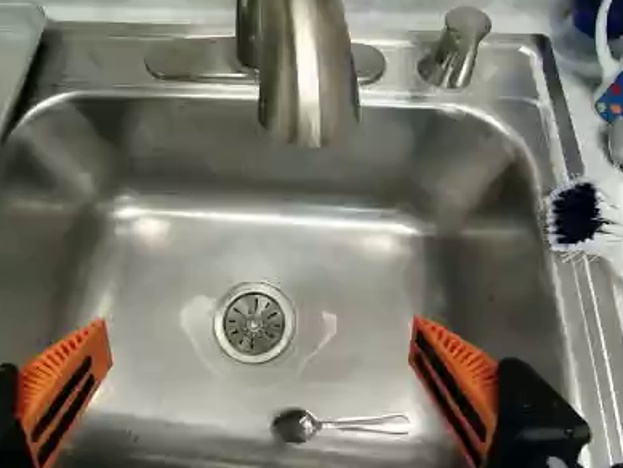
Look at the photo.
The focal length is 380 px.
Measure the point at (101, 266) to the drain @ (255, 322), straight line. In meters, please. Going straight from the point at (101, 266) to the drain @ (255, 322) covers 0.240 m.
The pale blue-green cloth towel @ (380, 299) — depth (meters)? No pale blue-green cloth towel in view, so I can't say.
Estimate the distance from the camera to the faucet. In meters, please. The camera is separated from the faucet by 0.181 m.
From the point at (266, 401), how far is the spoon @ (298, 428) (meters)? The estimated distance from the spoon @ (298, 428) to the point at (266, 401) is 0.052 m.
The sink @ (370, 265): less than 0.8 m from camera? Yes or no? yes
